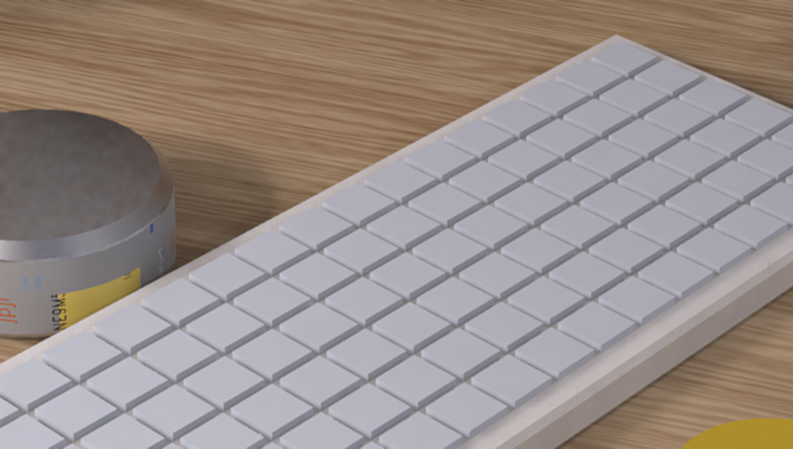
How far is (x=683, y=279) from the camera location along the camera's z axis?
0.760 metres

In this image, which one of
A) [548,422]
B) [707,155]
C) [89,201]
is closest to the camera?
[548,422]

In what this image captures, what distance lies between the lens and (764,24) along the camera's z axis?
0.936 metres

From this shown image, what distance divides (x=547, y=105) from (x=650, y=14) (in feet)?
0.361

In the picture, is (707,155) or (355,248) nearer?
(355,248)

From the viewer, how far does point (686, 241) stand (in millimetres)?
778

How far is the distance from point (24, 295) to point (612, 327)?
17.1 cm

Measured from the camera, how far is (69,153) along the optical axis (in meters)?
0.779

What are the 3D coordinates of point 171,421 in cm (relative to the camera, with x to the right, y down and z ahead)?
(-6.1, 5.4, 69.5)

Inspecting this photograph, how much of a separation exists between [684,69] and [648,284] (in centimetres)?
13.5

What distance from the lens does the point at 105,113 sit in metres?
0.870

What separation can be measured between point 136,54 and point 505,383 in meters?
0.251

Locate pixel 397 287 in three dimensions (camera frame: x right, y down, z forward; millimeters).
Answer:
(0, 19, 753)

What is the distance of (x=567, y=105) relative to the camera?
848 millimetres

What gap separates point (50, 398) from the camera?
70.7 centimetres

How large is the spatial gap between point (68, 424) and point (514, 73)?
26.8 cm

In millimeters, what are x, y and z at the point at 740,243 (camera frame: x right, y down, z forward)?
(105, 6, 778)

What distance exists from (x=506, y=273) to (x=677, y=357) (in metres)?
0.057

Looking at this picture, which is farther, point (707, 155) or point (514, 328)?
point (707, 155)

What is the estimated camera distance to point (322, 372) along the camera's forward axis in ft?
2.348

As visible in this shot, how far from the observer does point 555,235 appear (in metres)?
0.782

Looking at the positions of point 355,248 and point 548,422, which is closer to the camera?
point 548,422

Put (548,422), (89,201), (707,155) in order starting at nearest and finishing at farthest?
1. (548,422)
2. (89,201)
3. (707,155)
